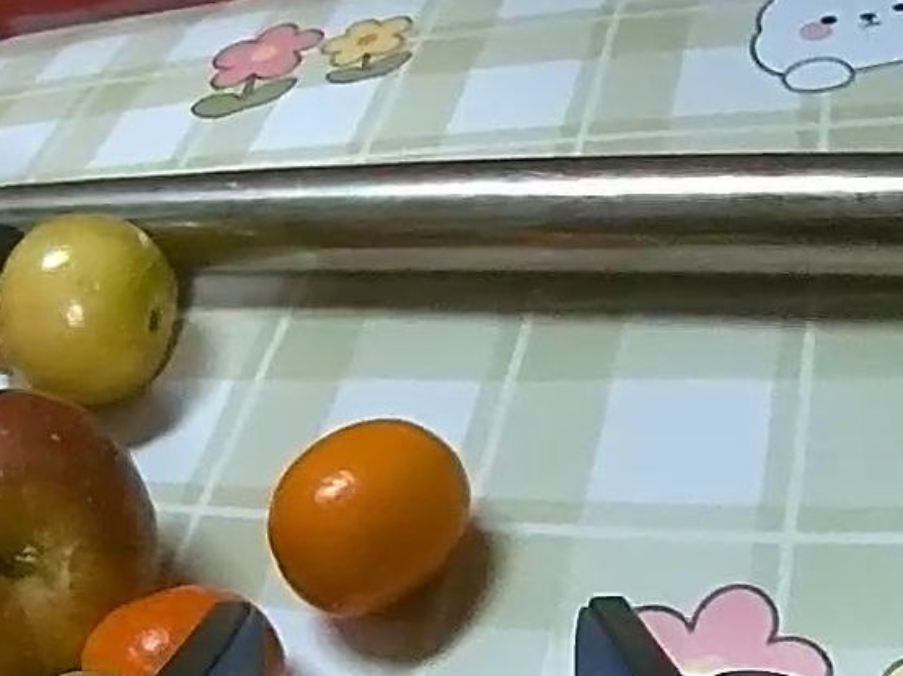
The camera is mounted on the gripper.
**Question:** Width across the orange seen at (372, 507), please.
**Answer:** Close to 4.0 cm.

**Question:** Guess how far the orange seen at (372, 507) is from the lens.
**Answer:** It's roughly 22.7 cm from the lens.

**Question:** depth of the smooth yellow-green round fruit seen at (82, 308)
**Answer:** The depth is 29.2 cm.

